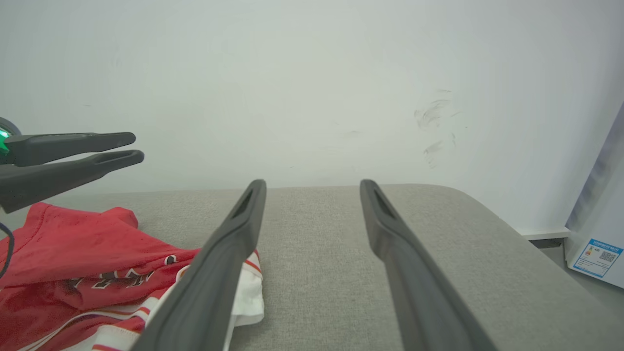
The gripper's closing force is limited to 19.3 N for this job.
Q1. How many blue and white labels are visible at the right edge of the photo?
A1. One label

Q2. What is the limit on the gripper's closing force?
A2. 19.3 N

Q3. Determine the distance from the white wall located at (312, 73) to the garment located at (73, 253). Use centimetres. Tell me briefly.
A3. approx 50.8 cm

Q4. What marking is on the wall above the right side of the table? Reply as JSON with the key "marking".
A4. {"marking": "faint grey scuff marks"}

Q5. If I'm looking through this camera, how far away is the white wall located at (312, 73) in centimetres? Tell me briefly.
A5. Roughly 54.7 cm.

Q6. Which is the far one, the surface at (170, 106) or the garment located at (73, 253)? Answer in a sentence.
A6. The more distant is the surface at (170, 106).

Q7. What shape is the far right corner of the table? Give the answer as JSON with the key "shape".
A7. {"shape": "rounded"}

